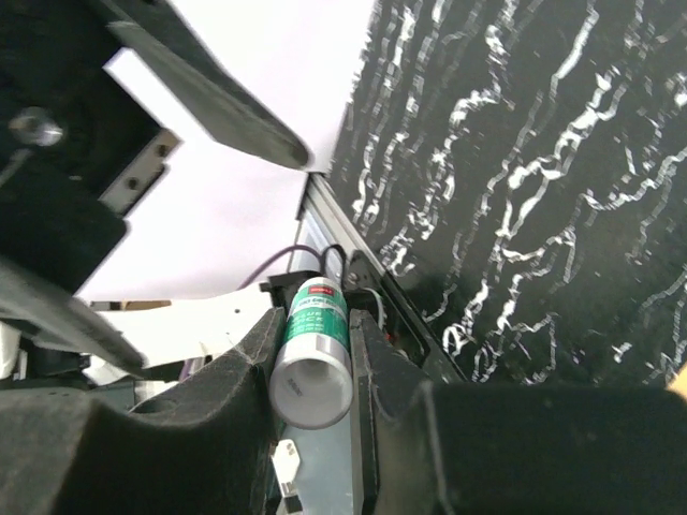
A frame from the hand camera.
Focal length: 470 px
Input: How far from the camera would you say the green-and-white glue stick at (312,354) is? Use a full sentence.
Output: From the lens, the green-and-white glue stick at (312,354) is about 0.102 meters away.
Input: How far from the camera would you say the point at (41,287) is? Use a full sentence.
Output: From the lens, the point at (41,287) is about 0.146 meters away.
Input: How far from the camera would you say the point at (585,221) is? Use a full sentence.
Output: From the lens, the point at (585,221) is about 0.338 meters away.
Input: How far from the camera would you say the point at (374,298) is? Use a full sentence.
Output: From the lens, the point at (374,298) is about 0.566 meters away.
Input: How far from the camera would you say the point at (637,326) is? Use a full sentence.
Output: From the lens, the point at (637,326) is about 0.303 meters away.
